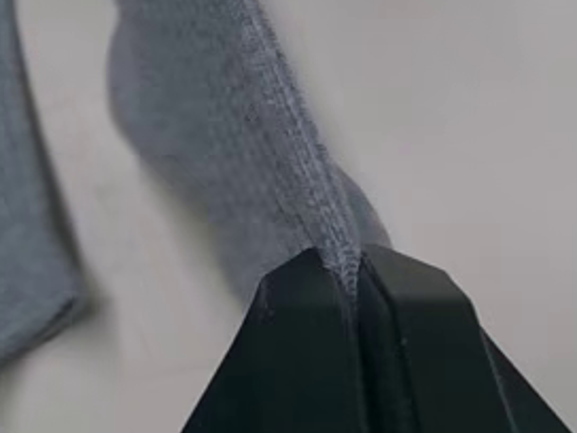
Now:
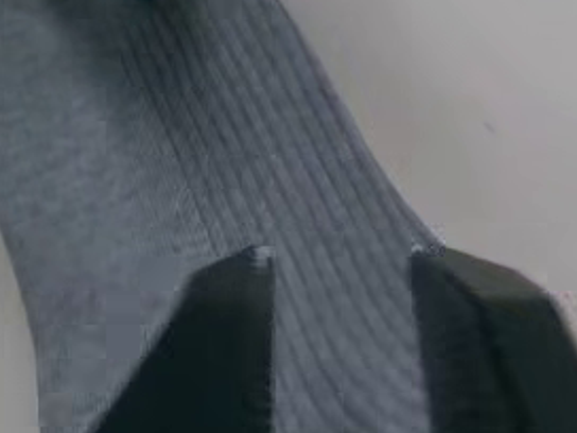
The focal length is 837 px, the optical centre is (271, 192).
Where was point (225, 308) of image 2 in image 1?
on the gripper
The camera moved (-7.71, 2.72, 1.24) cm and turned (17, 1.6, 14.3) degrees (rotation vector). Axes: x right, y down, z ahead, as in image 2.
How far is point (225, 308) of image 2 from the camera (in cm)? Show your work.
In image 1: it moves with the camera, so can't triangulate
Depth by eye ≈ 7.7 cm
